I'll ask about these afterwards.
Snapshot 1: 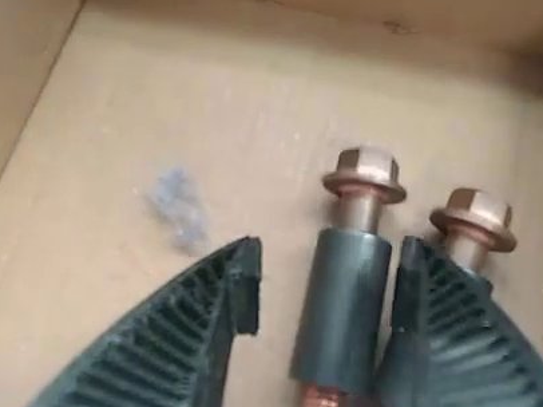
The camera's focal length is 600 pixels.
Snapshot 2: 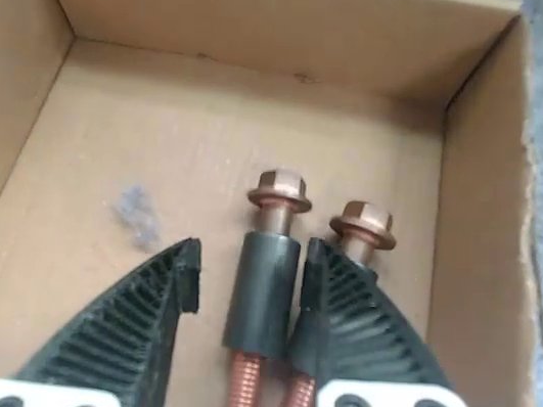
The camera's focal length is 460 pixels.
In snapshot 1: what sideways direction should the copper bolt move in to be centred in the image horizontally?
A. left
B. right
A
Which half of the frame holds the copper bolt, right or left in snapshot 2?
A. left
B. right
B
